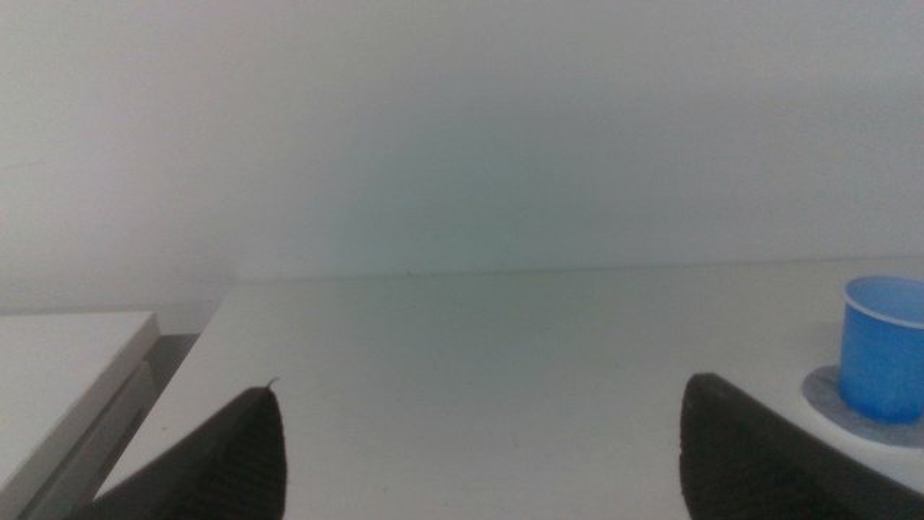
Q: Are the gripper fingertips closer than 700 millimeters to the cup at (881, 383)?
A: Yes.
